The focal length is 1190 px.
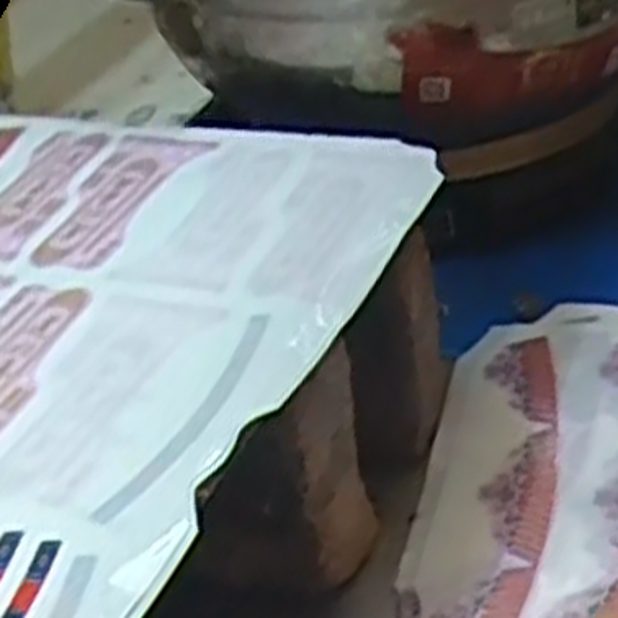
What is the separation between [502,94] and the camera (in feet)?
1.905

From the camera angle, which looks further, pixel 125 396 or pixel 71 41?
pixel 71 41

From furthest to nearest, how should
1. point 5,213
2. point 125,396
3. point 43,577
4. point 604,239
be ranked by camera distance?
point 604,239
point 5,213
point 125,396
point 43,577

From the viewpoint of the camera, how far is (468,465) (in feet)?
1.845

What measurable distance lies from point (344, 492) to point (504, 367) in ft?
0.487

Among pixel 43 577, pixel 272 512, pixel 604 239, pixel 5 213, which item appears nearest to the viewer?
pixel 43 577

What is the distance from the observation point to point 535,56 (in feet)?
1.867

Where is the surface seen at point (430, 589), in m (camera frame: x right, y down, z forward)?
(0.052, 0.121, 0.504)

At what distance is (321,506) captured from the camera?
47.3 cm

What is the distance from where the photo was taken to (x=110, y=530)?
1.256 ft

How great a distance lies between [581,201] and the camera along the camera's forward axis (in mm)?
674

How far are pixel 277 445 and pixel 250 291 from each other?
0.200 ft

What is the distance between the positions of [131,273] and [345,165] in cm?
10.7

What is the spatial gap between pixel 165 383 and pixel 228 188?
0.130 metres

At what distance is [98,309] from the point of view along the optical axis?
480 millimetres

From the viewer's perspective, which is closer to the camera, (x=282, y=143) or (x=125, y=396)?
(x=125, y=396)

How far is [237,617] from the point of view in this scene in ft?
1.681

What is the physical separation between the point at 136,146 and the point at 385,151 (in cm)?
12.9

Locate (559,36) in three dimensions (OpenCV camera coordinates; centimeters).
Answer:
(11.9, -12.8, 56.1)

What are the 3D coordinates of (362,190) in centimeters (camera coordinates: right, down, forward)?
(2.3, -5.1, 51.5)

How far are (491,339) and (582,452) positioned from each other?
4.01 inches

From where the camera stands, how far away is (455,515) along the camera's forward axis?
539mm

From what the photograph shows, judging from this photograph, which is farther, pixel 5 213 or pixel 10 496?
pixel 5 213
